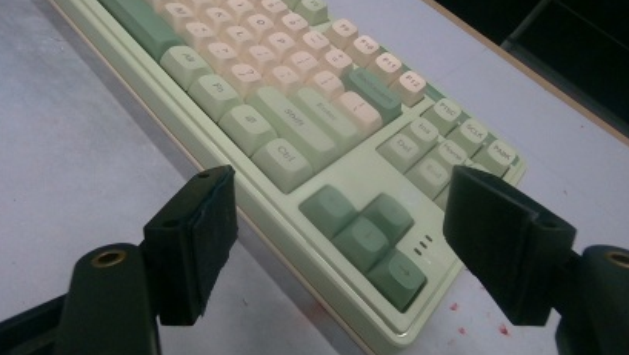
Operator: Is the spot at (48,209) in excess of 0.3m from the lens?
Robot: no
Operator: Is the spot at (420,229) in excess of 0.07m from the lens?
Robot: yes
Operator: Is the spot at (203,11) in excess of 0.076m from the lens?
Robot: yes
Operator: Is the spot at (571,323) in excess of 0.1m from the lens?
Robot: no
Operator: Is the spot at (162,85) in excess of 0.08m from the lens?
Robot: yes
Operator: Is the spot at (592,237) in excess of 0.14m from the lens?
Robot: yes
